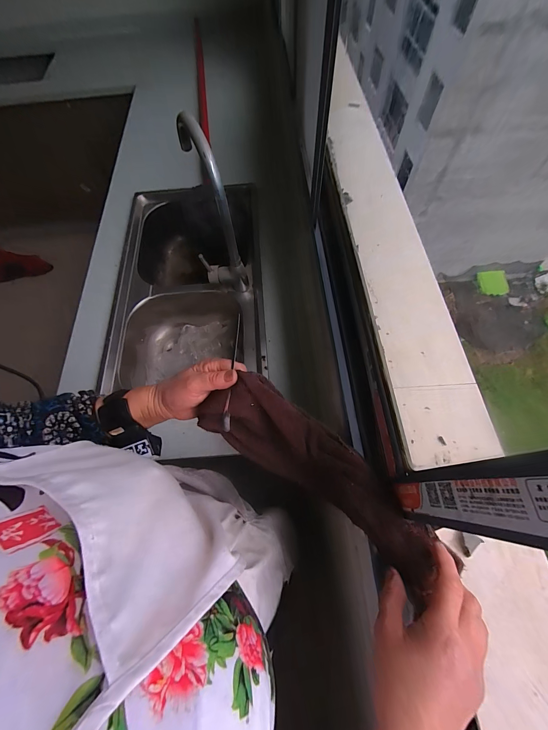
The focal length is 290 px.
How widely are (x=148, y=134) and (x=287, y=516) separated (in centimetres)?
113.3

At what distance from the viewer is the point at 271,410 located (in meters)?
0.35

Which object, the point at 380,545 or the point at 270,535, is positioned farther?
the point at 270,535

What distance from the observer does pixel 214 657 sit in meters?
0.17

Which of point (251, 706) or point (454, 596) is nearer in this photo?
point (251, 706)

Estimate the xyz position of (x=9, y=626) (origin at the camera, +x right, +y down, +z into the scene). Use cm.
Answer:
(-11.6, 11.4, 12.4)

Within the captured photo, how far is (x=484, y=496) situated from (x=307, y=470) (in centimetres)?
24.2

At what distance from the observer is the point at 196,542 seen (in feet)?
0.75

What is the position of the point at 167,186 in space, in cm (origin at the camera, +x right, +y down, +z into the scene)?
(-35.3, -59.3, 94.8)

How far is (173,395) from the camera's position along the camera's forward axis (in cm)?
35.1

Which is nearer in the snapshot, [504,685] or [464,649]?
[464,649]

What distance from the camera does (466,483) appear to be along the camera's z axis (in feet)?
0.71

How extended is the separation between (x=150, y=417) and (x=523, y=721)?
0.52 metres

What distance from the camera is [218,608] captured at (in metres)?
0.19

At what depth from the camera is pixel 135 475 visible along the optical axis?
227 millimetres

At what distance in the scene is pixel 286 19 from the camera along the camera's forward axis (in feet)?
2.60

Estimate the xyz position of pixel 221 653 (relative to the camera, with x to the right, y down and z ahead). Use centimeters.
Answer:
(-3.1, 17.4, 17.2)

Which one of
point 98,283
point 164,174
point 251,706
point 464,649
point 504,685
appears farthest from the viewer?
point 164,174

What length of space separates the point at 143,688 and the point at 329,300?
526 mm

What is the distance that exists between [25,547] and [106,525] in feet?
0.13

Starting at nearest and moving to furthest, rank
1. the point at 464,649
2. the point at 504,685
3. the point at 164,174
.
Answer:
the point at 464,649, the point at 504,685, the point at 164,174

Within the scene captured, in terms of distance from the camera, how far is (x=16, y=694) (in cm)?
11.3

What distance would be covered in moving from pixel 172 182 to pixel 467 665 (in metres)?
1.21
